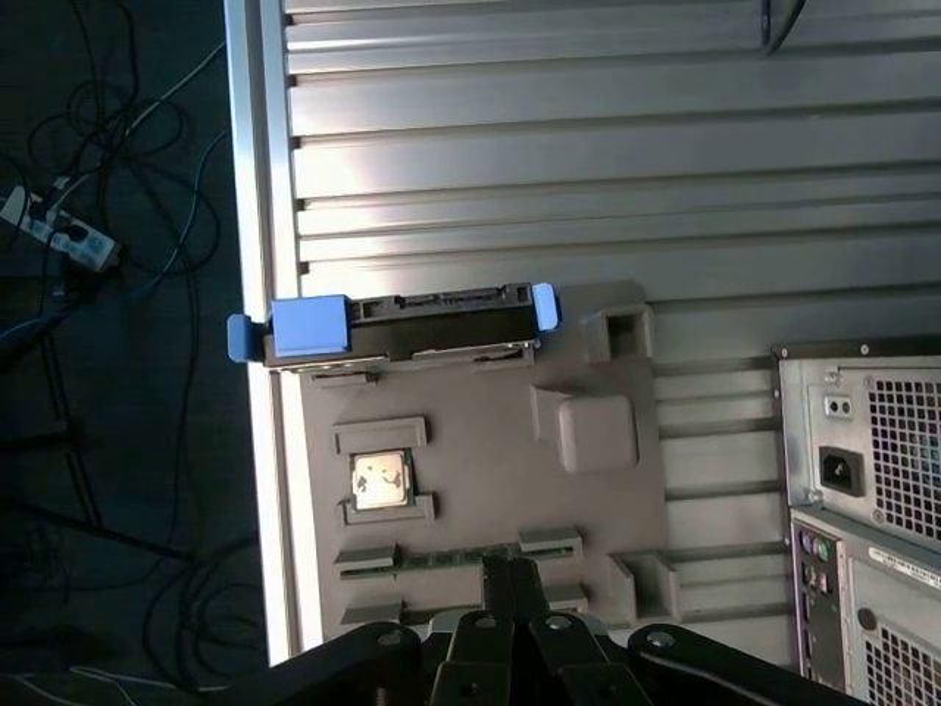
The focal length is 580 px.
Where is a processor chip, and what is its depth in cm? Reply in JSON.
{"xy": [381, 480], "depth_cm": 35.1}
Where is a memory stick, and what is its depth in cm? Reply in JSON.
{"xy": [440, 558], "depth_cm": 34.9}
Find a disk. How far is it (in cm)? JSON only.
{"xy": [396, 324], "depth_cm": 21.2}
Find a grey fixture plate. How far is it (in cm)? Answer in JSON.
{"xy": [471, 441], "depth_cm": 36.1}
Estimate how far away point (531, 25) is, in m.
0.370
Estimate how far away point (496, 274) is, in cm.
36.9
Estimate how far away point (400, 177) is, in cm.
36.8
